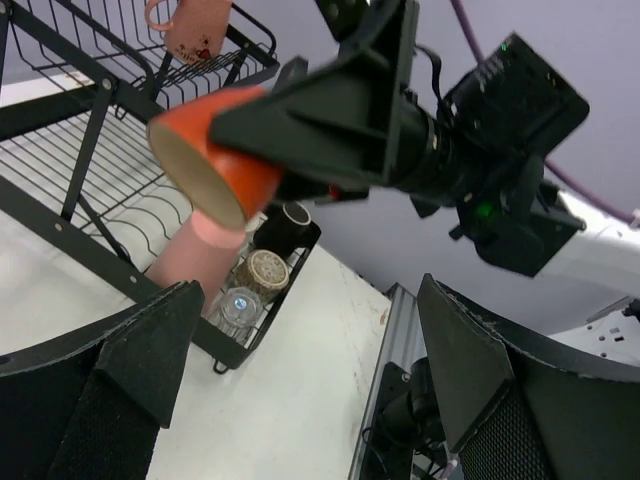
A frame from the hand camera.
- range to pixel (473, 58): 0.555 m.
- camera depth of pixel (219, 233): 0.400 m.
- pixel (181, 21) range from camera: 0.460 m.
- Euclidean distance pixel (541, 462) to pixel (473, 58): 0.597 m.
- est. distance pixel (181, 21) to pixel (345, 395): 0.532 m.
- deeper object, pixel (345, 395) vs pixel (324, 117): Pixel (345, 395).
